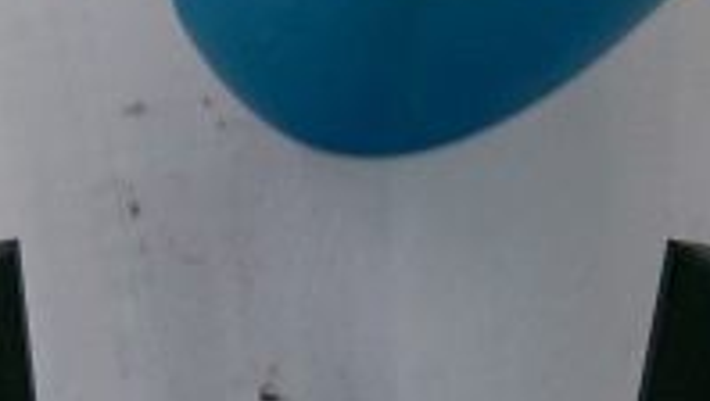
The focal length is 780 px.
**Question:** How far is the spot at (446, 234) from me, looking through this camera?
A) 12.3 cm
B) 24.9 cm
C) 8.7 cm
D) 17.5 cm
**Answer:** B

**Question:** How far away from the viewer does the spot at (285, 331) sit?
A) 12.0 cm
B) 25.2 cm
C) 52.7 cm
**Answer:** B

**Question:** 50 cm: is the spot at (155, 1) farther than that from the camera?
A) Yes
B) No
**Answer:** B

**Question:** Which has the larger depth value, the spot at (317, 302) or the spot at (683, 288)?
A) the spot at (683, 288)
B) the spot at (317, 302)
**Answer:** B

**Question:** What's the camera depth reading for the spot at (195, 248)?
A) 41.5 cm
B) 24.8 cm
**Answer:** B

**Question:** Say the depth of the spot at (166, 202).
A) 12.2 cm
B) 6.1 cm
C) 24.7 cm
**Answer:** C

